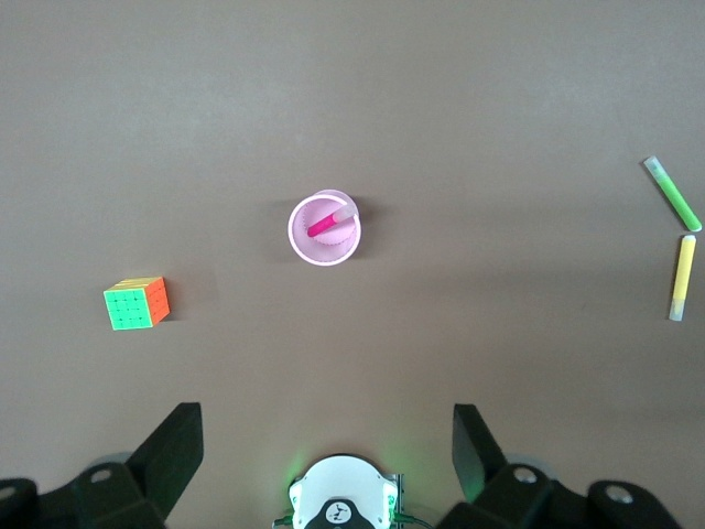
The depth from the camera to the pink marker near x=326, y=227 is 59.6 centimeters.
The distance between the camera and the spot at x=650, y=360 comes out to 67.3 centimeters.
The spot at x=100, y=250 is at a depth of 65.0 centimeters.
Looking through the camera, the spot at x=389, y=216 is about 62.5 centimeters away.
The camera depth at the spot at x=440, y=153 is 60.0 centimeters.
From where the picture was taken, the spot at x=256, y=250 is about 64.4 centimeters away.
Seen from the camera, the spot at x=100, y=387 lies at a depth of 71.3 centimeters.
